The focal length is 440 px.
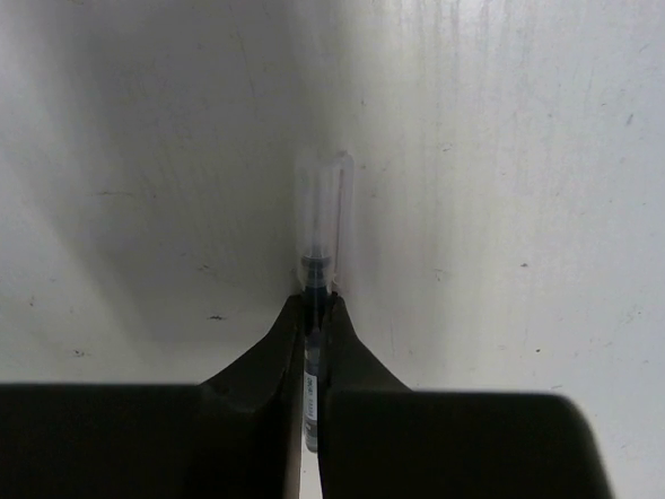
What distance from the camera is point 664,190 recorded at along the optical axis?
12.5 cm

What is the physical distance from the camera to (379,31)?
97 mm

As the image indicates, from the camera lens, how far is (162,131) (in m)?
0.109

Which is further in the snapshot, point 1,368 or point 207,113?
point 1,368

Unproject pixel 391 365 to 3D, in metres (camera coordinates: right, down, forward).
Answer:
(0.023, 0.045, 0.171)

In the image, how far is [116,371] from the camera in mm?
168

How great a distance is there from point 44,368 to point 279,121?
135 millimetres

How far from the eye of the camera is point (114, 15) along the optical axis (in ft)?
0.306

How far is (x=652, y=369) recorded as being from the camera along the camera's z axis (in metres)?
0.180

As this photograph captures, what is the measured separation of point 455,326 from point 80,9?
0.140m

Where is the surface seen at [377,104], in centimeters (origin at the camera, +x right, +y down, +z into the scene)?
(1.1, -3.5, 10.7)

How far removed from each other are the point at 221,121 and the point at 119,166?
0.100 feet

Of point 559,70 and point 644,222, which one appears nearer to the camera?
point 559,70

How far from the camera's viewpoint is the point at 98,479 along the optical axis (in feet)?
0.098

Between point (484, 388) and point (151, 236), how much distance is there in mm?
143

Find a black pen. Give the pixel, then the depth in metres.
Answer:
[320,222], 0.128 metres

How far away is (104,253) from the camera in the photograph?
132mm
